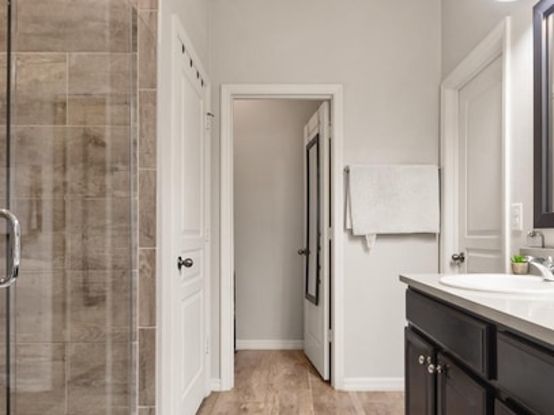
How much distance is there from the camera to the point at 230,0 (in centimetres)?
290

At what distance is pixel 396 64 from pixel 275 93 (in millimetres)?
815

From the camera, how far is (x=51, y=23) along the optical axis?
177 centimetres

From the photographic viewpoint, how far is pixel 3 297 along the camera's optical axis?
1.70 metres

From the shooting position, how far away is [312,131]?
332 centimetres

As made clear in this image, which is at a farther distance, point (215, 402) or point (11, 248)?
point (215, 402)

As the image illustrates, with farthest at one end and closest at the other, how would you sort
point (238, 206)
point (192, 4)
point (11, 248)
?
point (238, 206), point (192, 4), point (11, 248)

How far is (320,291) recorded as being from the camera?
9.74 feet

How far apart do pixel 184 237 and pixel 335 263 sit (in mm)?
1022

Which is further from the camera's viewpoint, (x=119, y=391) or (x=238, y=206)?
(x=238, y=206)

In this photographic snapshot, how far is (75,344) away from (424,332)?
1358 mm

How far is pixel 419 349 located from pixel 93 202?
4.58 ft

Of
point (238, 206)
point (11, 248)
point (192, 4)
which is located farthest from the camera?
point (238, 206)

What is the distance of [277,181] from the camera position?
389 cm

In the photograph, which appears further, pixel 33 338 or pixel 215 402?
pixel 215 402

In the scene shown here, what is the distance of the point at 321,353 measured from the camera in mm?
2923

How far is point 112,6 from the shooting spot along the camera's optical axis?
72.5 inches

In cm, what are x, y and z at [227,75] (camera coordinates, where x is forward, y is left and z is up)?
(287, 30, 84)

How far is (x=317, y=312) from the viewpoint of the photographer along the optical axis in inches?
120

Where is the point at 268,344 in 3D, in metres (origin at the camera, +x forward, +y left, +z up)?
(3.76, 0.06, -1.21)

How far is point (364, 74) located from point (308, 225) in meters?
1.26

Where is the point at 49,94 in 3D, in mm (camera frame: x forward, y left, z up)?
(1779, 842, 422)

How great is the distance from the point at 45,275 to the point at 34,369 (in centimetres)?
35
